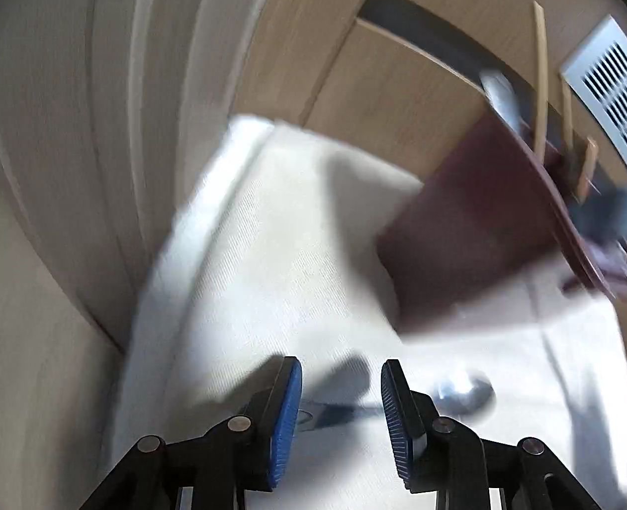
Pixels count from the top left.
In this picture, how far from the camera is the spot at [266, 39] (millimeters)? Approx. 166 mm.
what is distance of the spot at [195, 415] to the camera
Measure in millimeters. Approx. 96 mm.
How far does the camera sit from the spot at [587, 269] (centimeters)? Approx. 5.9 cm.
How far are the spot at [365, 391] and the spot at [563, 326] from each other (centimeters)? Approx. 23.7 cm.
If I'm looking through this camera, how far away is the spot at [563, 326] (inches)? Approx. 8.5 in.
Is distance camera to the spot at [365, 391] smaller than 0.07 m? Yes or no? No.
